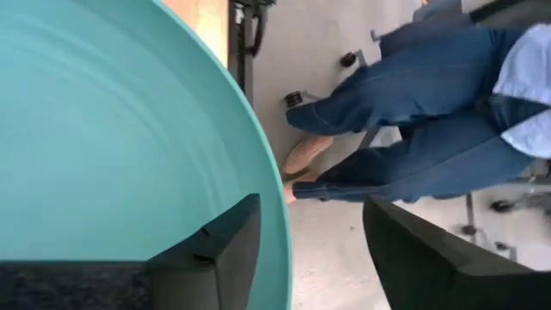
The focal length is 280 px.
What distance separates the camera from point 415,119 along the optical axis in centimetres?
62.7

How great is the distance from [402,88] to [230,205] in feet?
1.87

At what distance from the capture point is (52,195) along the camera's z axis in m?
0.12

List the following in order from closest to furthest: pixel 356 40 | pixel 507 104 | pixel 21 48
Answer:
1. pixel 21 48
2. pixel 507 104
3. pixel 356 40

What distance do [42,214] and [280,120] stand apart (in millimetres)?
958

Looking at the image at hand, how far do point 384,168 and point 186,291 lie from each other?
600 mm

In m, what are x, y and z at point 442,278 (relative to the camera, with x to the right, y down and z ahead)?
(0.034, 0.025, 0.057)

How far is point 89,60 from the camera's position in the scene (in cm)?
11.9

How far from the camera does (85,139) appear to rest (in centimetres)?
12.3

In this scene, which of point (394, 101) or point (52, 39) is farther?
point (394, 101)

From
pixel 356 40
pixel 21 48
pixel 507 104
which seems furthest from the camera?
pixel 356 40

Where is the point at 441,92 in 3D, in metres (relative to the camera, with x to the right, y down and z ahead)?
(0.345, -0.138, 0.585)

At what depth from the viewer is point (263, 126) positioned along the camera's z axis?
101.1 cm

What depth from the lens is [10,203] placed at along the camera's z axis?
0.11 meters

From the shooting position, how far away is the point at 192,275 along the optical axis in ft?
0.15

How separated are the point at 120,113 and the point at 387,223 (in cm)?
12.1

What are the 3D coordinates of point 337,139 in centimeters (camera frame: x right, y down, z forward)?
(24.8, -7.4, 117.2)

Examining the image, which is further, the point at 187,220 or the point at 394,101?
the point at 394,101

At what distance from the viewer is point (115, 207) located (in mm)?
127

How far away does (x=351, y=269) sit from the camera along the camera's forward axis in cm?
116.6

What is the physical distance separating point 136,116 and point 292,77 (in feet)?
3.40

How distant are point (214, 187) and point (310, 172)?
3.080ft
